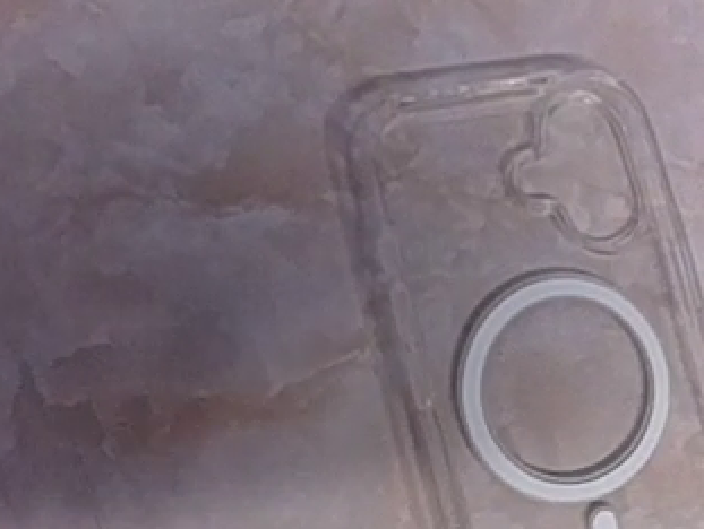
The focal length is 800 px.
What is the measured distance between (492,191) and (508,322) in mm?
33

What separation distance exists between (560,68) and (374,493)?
0.393ft

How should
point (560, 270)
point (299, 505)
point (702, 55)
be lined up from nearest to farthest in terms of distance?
point (299, 505)
point (560, 270)
point (702, 55)

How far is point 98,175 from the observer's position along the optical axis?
0.181 meters

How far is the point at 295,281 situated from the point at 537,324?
59 mm

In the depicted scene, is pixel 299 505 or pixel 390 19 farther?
pixel 390 19

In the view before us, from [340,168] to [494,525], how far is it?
9.2 cm

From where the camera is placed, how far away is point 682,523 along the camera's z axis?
0.185 metres

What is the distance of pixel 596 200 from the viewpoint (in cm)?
19.9

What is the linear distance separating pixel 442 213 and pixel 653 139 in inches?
2.58

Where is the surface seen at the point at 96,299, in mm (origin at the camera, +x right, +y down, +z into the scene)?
(-58, 8, 175)

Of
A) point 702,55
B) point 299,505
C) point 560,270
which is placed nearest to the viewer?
point 299,505

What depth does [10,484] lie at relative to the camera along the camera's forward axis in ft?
0.537

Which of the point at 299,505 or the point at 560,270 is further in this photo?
the point at 560,270

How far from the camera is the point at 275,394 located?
177 mm

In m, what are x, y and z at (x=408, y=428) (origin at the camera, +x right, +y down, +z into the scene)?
(0.013, 0.038, 0.180)

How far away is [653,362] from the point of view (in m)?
0.193

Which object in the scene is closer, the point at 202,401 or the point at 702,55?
the point at 202,401

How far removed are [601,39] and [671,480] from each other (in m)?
0.121

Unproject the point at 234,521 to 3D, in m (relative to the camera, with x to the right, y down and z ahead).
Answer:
(-0.027, 0.057, 0.170)

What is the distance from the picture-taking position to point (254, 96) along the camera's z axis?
190mm

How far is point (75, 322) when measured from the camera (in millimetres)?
173

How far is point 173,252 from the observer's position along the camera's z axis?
18.0 cm
